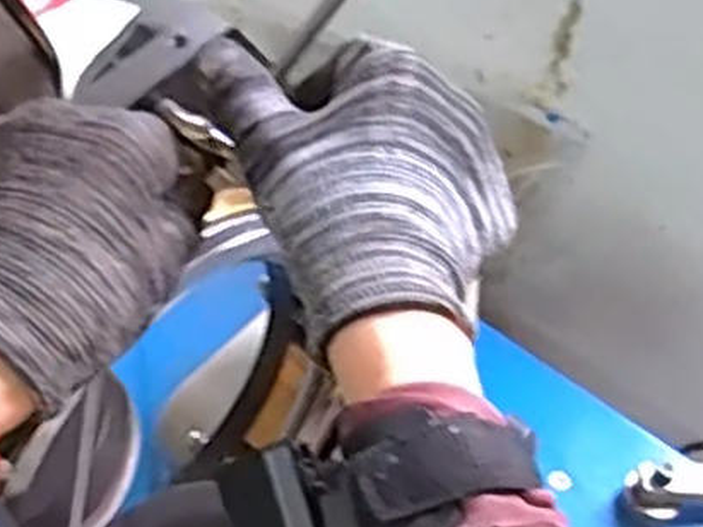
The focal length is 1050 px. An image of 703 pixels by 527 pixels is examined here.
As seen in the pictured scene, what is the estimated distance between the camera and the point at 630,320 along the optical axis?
0.943m

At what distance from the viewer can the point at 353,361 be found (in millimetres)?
299

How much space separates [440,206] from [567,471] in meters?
0.427

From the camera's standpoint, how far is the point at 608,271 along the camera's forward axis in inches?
36.15

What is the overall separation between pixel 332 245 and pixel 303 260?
0.035ft

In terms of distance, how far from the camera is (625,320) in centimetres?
94.8

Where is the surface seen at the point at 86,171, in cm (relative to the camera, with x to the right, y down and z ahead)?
(-8.0, -2.7, 32.1)

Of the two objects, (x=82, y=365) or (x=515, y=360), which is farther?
(x=515, y=360)

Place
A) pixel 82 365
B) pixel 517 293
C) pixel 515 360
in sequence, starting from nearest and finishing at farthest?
1. pixel 82 365
2. pixel 515 360
3. pixel 517 293

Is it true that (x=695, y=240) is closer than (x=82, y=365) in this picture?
No

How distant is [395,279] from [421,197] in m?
0.035

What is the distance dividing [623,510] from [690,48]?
0.329 meters

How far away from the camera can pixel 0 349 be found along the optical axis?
0.293 metres

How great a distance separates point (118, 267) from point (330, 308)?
0.067 m

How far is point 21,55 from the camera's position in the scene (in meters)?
0.360

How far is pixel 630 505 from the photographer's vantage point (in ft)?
2.243

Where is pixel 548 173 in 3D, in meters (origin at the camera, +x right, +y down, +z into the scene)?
(0.160, -0.071, 0.872)

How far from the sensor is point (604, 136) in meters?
0.840

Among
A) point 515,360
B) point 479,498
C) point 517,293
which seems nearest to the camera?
point 479,498

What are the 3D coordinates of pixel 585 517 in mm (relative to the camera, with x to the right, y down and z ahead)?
(157, 170, 688)

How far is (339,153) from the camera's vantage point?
33.3 centimetres

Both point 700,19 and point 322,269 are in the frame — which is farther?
point 700,19

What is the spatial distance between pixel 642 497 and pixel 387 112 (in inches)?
16.93
